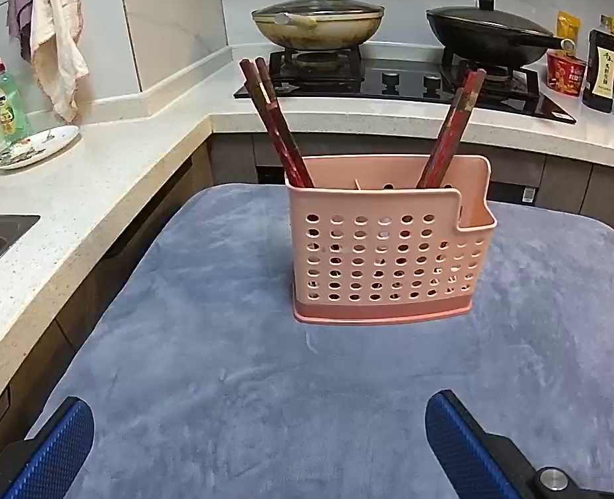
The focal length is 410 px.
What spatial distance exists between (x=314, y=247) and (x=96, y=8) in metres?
0.701

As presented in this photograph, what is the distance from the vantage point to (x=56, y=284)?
37.3cm

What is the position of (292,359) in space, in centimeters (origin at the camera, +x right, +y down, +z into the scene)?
(-1.2, 9.7, 35.4)

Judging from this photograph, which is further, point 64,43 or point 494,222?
point 64,43

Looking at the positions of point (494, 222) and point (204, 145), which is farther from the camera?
point (204, 145)

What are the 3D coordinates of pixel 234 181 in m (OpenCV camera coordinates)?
(-0.152, -0.146, 0.849)

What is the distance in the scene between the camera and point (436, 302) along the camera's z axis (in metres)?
0.383

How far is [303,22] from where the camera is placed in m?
0.778

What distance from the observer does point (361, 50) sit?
1.147 meters

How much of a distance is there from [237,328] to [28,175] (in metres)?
0.517

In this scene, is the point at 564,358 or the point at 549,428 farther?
the point at 564,358

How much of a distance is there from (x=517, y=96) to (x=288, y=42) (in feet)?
1.802

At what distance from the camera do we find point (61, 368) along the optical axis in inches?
15.40

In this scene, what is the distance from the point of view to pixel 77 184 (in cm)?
54.0

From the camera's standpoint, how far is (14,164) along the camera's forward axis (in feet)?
2.038

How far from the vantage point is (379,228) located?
32.4cm

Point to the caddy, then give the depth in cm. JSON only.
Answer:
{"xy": [388, 244], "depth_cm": 33.4}

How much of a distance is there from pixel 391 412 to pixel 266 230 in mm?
284
